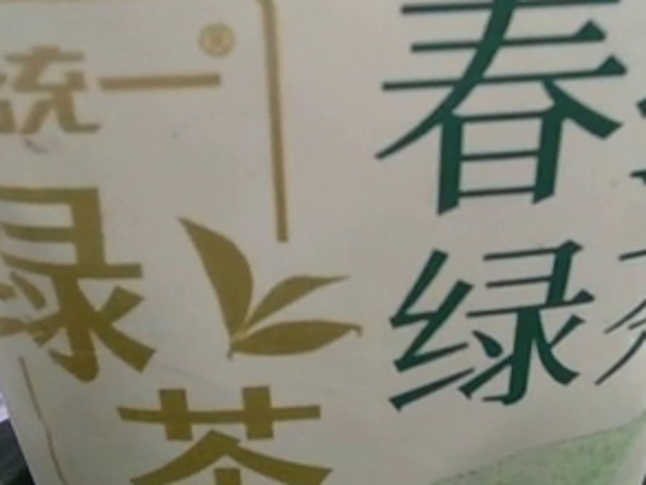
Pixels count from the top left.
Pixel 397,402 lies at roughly 0.06 metres from the camera.
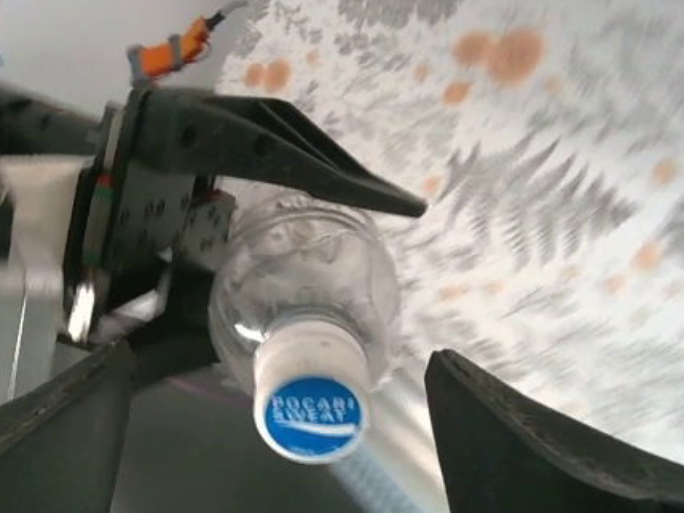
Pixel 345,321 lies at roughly 0.18 metres from the camera.
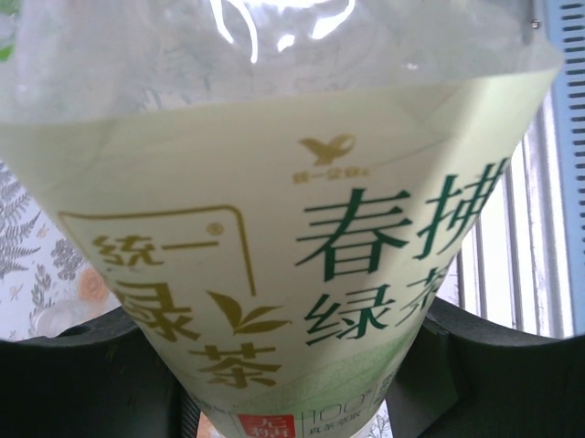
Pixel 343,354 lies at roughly 0.07 metres from the camera.
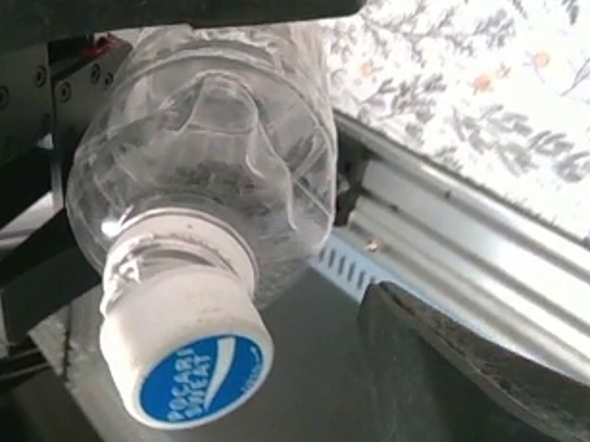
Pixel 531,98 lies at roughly 0.47 metres from the camera.
